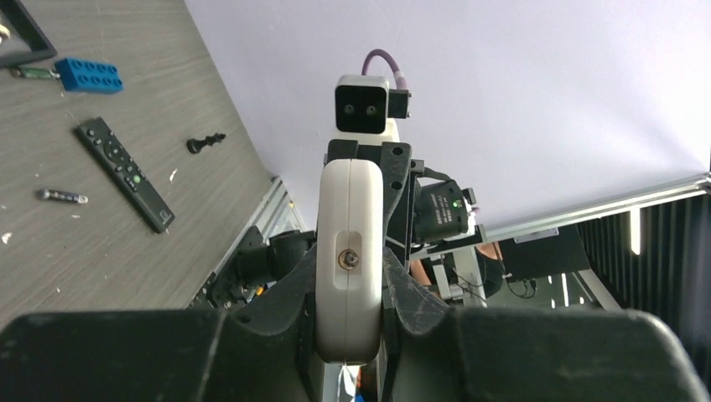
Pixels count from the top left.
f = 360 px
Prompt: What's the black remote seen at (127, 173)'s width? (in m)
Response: ~0.034 m

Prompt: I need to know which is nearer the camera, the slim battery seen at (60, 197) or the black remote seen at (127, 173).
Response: The slim battery

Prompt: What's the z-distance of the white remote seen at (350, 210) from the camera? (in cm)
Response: ~9.2 cm

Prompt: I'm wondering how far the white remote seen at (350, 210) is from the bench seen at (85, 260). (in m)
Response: ~0.396 m

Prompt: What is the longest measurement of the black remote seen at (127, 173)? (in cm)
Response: ~15.4 cm

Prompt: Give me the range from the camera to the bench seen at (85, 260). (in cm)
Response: ~36.9 cm

